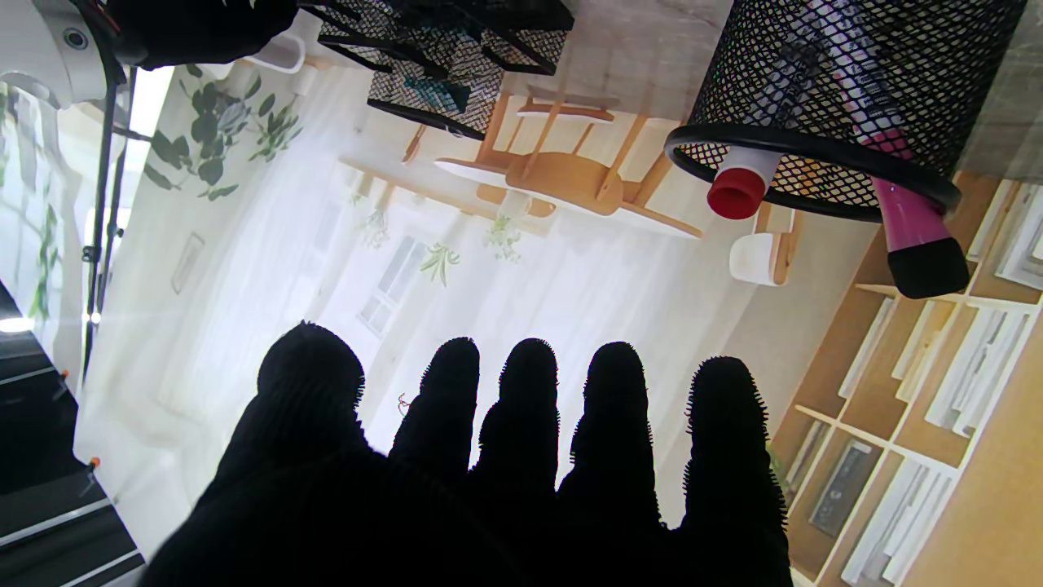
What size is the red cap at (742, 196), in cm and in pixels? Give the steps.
Physical span ≈ 1.4 cm
Edge pixels: (713, 182), (760, 205)
Span in the image = √((760 − 713)² + (205 − 182)²) = 52 px
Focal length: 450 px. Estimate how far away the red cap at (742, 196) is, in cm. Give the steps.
Distance from the camera = focal length × physical span / span in the image = 450 × 1.4 / 52 = 12.1 cm
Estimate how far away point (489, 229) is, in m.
0.58
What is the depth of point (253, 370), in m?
0.81
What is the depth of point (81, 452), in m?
1.13
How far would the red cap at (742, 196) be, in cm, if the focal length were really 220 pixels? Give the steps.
Distance from the camera = focal length × physical span / span in the image = 220 × 1.4 / 52 = 5.9 cm
